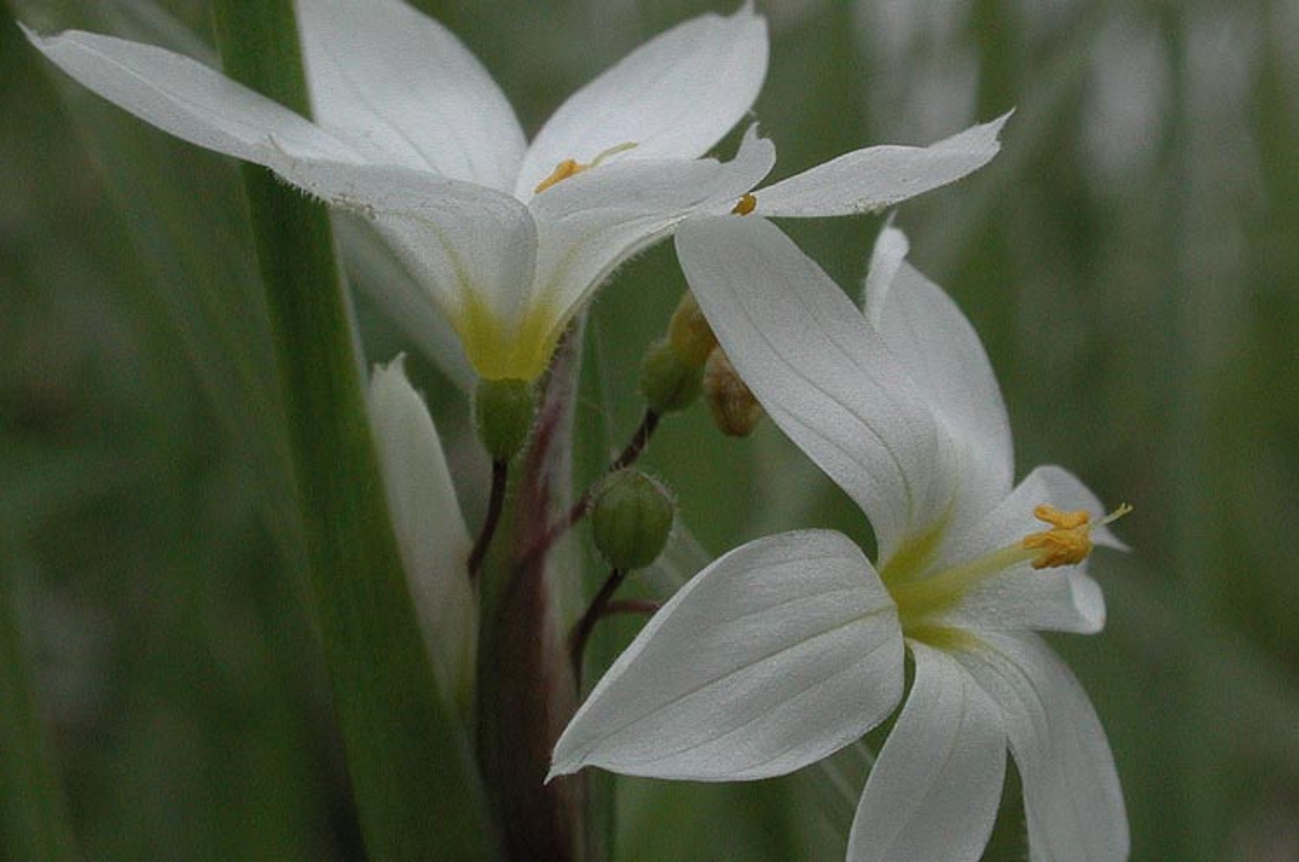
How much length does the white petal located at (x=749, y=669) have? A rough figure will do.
11 mm

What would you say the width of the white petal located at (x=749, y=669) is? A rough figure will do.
6 mm

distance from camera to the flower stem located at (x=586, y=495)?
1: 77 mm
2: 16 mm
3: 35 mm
1: 77 mm

